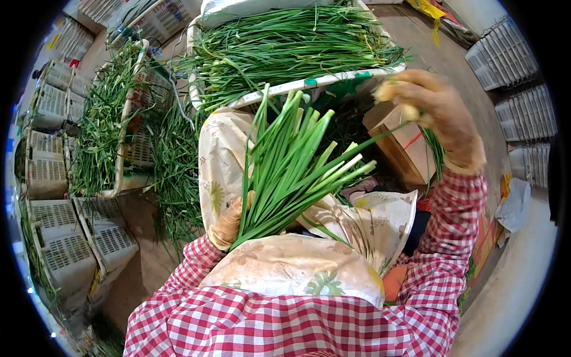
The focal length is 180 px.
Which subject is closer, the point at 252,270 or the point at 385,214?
the point at 252,270

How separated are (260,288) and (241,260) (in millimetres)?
54

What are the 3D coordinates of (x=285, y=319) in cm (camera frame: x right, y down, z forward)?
(0.2, 12.8, 13.1)

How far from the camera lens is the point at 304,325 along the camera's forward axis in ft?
0.381

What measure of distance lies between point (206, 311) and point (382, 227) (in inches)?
16.73

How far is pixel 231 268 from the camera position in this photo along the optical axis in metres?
0.222

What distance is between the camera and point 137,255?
79.3 centimetres

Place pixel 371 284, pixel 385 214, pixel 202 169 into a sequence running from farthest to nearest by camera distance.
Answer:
pixel 385 214
pixel 202 169
pixel 371 284

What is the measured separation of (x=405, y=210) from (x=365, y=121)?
1.240 ft

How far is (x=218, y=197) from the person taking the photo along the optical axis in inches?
15.28

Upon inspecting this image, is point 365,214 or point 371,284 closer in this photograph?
point 371,284

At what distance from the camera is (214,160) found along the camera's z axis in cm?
35.7

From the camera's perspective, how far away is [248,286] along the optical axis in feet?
0.619

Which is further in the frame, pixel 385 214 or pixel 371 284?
pixel 385 214

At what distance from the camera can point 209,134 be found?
343 millimetres

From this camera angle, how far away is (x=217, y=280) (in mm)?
215

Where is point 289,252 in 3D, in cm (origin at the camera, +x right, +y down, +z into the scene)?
(0.7, 10.3, 24.5)

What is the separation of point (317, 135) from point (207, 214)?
30.4 centimetres

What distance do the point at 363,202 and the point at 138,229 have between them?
3.930ft

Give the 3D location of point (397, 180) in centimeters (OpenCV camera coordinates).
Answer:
(56.2, 0.5, 77.8)

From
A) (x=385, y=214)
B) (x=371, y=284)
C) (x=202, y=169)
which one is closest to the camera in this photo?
(x=371, y=284)

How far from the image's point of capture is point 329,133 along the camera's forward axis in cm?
72.7

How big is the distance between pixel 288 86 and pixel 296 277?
0.412 metres
